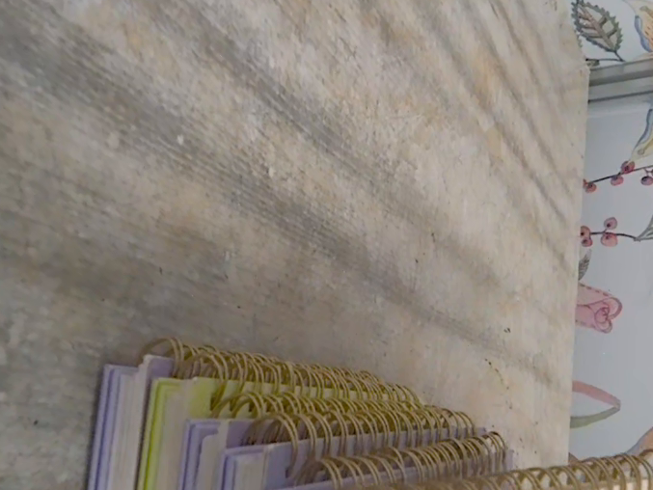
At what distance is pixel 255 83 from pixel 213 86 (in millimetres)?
22

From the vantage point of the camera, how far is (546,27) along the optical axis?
59.2 cm

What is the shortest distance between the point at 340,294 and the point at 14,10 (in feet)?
0.525

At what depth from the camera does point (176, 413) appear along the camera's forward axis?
6.42 inches

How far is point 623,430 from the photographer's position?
27.12 inches

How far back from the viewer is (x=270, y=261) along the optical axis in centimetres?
23.8

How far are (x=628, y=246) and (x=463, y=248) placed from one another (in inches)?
16.95

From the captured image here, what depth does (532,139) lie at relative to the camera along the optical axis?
1.795 ft

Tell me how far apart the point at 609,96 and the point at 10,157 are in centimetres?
77.9

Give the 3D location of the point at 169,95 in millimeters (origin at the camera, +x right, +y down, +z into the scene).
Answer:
(-47, -41, 200)

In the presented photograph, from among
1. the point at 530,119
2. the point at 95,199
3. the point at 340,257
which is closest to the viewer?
the point at 95,199

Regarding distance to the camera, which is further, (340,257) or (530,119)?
(530,119)

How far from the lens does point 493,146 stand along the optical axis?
0.455m

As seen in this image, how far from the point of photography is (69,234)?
167 mm

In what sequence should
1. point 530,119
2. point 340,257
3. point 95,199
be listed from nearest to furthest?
point 95,199, point 340,257, point 530,119

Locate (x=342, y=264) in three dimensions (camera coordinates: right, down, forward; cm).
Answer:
(0.7, 0.9, 28.1)

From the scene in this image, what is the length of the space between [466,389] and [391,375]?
109 mm

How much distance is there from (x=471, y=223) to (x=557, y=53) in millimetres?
288

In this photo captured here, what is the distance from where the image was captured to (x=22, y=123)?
0.159 metres

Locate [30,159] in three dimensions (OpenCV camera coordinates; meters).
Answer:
(-0.071, -0.018, 0.160)

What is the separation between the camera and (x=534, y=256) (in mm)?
541

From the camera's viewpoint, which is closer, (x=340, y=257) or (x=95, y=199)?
(x=95, y=199)
